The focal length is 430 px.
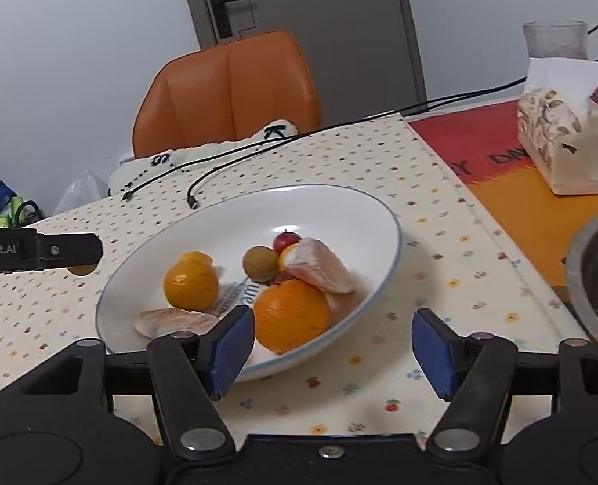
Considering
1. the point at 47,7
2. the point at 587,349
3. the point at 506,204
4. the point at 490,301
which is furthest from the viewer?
the point at 47,7

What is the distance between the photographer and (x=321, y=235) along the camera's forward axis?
32.8 cm

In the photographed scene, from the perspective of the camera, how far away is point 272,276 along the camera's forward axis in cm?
30.0

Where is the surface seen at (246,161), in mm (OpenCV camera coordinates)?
(-72, -110, 583)

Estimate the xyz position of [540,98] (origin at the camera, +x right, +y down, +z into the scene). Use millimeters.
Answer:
(226, -133, 345)

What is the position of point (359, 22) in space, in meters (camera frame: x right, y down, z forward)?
(0.238, -0.901, 1.609)

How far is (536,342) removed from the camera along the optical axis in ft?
0.64

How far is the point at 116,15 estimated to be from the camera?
150.3 centimetres

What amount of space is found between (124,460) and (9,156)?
2.20 meters

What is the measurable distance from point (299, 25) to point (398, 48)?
1.433 feet

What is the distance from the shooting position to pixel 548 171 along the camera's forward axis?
0.32 m

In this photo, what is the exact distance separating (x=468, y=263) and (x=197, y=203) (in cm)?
31.9

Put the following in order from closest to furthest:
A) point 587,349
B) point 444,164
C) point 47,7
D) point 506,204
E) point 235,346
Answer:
point 587,349, point 235,346, point 506,204, point 444,164, point 47,7

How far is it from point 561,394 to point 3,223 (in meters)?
2.11

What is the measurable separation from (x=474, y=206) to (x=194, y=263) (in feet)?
0.71

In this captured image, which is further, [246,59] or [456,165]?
[246,59]

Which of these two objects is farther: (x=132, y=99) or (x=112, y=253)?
(x=132, y=99)

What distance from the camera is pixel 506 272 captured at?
24.4 centimetres

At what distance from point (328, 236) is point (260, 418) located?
0.501 feet

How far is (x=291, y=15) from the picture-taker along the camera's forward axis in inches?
62.06

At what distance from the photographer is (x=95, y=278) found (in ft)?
1.29

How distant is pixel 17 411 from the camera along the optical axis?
0.06 metres

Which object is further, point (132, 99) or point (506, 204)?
point (132, 99)
